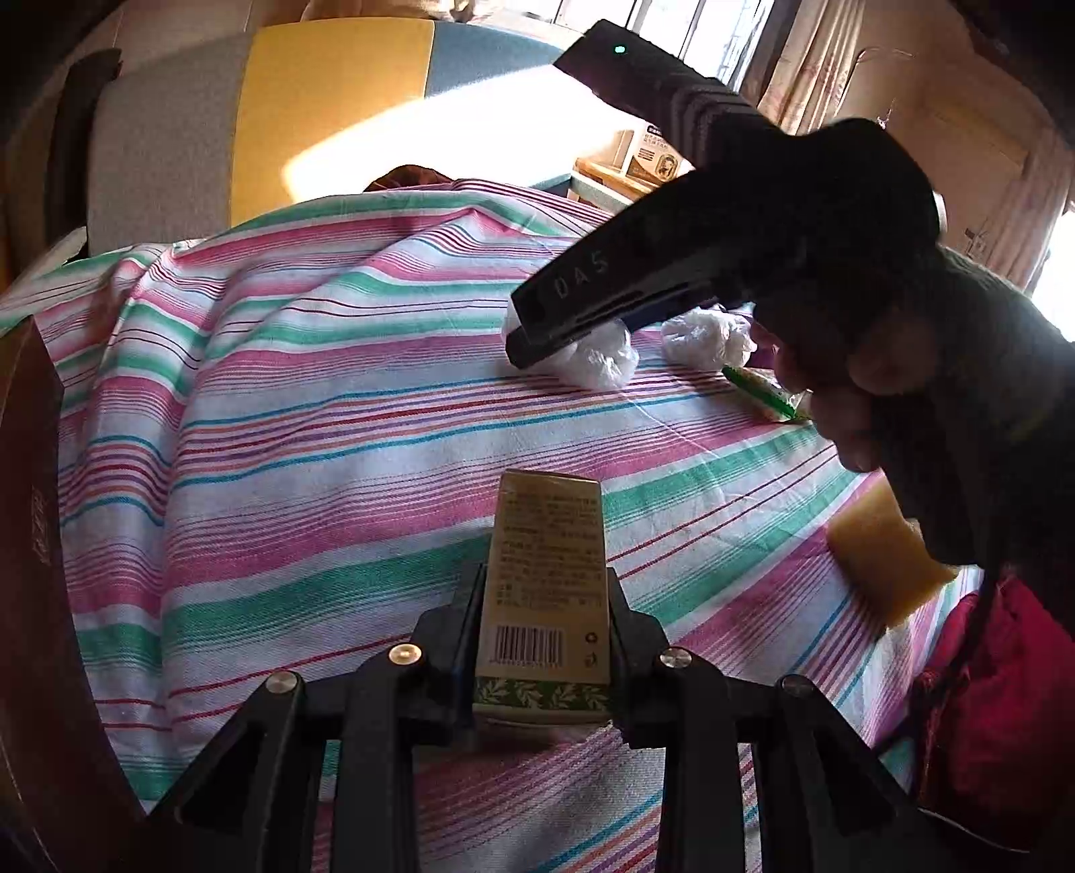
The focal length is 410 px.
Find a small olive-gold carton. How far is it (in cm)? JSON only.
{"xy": [548, 530], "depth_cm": 10.4}
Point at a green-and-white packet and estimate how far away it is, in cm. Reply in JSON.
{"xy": [766, 393], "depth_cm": 23.4}
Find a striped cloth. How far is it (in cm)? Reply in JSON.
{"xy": [302, 417], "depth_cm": 14.6}
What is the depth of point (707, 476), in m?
0.19
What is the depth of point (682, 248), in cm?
7.9
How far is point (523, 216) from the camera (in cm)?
34.4
